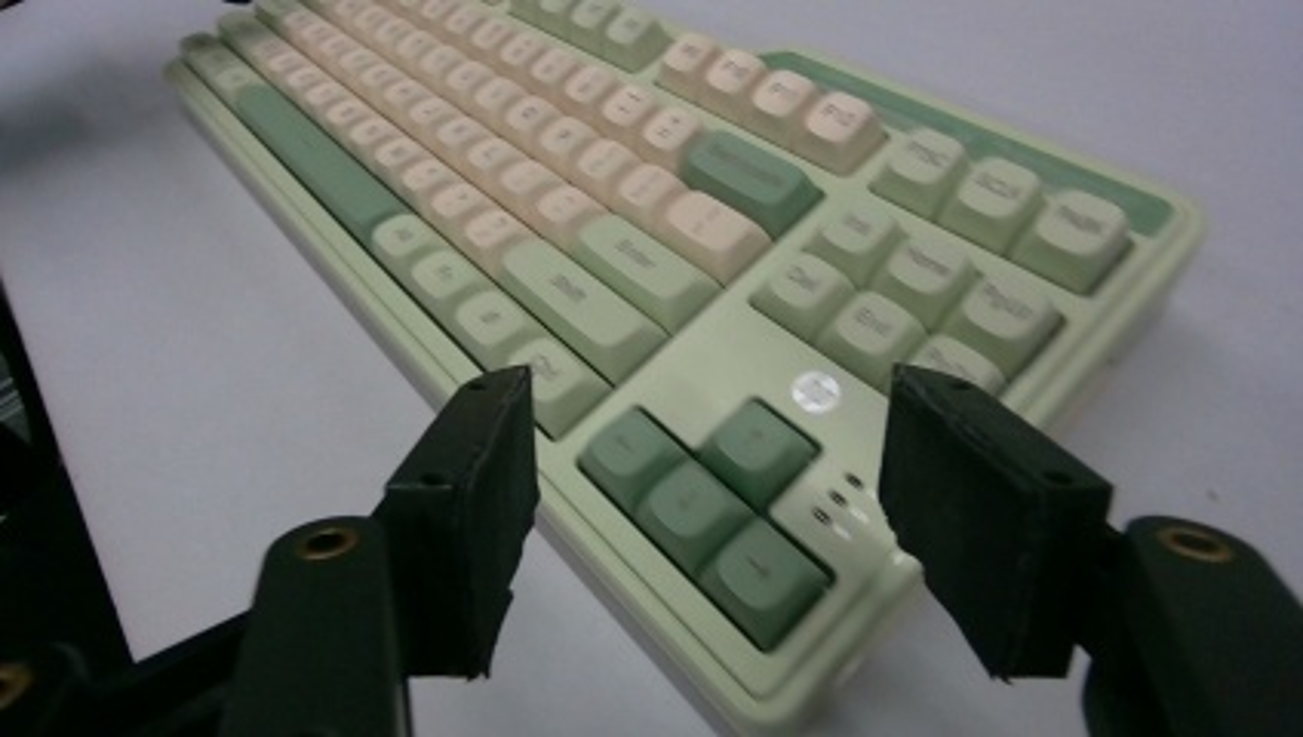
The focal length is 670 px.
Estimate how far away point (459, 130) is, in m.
0.217
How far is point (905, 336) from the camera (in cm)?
14.2
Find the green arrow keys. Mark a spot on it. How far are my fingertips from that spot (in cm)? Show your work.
Where the fingertips would meet: pixel (703, 407), depth ≈ 11.2 cm
Green arrow keys: pixel (699, 502), depth ≈ 13.1 cm
Forward = object depth - fingertip depth = 13.1 - 11.2 = 1.9 cm
Right of the fingertips ≈ 0.1 cm
Down from the fingertips ≈ 2.0 cm
Total distance = √(forward² + right² + down²) = √(1.9² + 0.1² + 2.0²) = 2.8 cm
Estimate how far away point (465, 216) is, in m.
0.192
